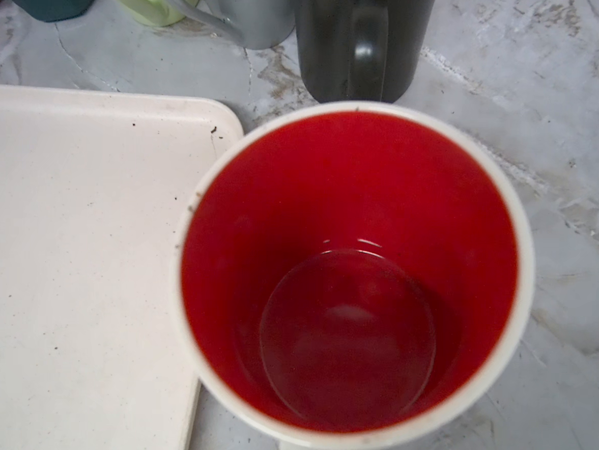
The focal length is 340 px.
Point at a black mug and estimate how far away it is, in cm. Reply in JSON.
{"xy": [361, 17], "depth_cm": 14.8}
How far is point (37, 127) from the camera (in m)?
0.236
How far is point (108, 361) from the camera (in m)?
0.187
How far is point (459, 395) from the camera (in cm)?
6.2
